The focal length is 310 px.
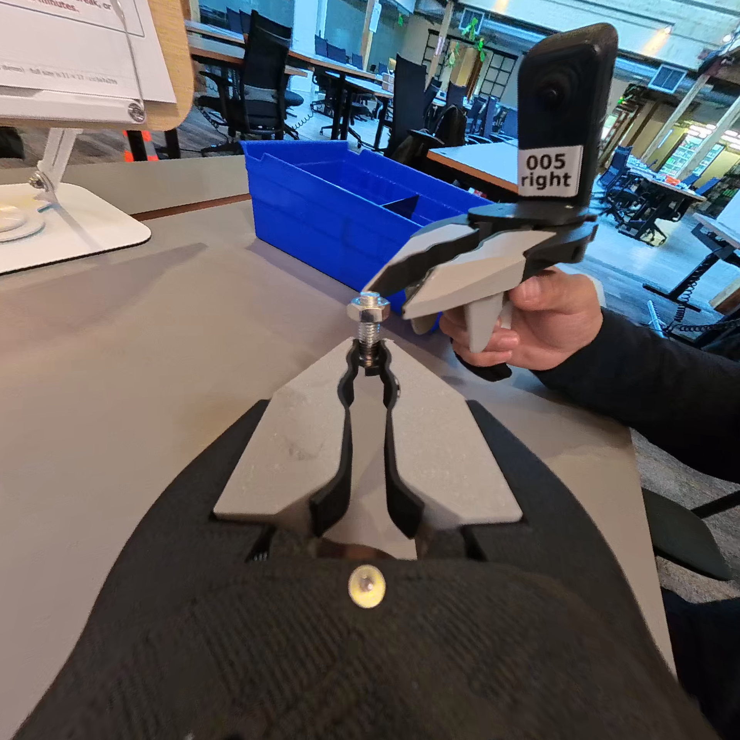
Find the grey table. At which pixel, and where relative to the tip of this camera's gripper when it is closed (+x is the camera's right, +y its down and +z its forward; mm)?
(160, 360), offset (-159, 7, 83)

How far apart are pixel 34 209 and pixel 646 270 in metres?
5.177

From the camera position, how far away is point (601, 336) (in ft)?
0.823

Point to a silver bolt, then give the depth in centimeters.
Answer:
[369, 332], 13.2 centimeters

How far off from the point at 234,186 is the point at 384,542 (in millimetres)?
567

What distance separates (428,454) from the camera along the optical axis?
78 mm

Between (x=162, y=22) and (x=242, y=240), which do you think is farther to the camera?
(x=242, y=240)

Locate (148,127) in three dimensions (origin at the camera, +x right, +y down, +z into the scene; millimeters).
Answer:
(-198, -217, 278)

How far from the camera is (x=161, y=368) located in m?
0.231

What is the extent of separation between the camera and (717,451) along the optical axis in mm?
276

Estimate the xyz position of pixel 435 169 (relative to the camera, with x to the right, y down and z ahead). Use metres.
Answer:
(0.409, -1.245, 1.931)

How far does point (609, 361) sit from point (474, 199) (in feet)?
0.951

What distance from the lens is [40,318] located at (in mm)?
235

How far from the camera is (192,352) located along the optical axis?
0.815 feet

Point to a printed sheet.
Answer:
(69, 50)

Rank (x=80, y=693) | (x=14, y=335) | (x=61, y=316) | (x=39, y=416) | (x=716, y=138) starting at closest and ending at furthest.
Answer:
(x=80, y=693)
(x=39, y=416)
(x=14, y=335)
(x=61, y=316)
(x=716, y=138)

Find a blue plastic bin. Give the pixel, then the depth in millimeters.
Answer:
[332,224], 333 millimeters

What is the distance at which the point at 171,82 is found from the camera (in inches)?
10.97

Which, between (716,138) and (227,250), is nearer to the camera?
(227,250)

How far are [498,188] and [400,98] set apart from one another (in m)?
0.993

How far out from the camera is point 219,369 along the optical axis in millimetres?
243
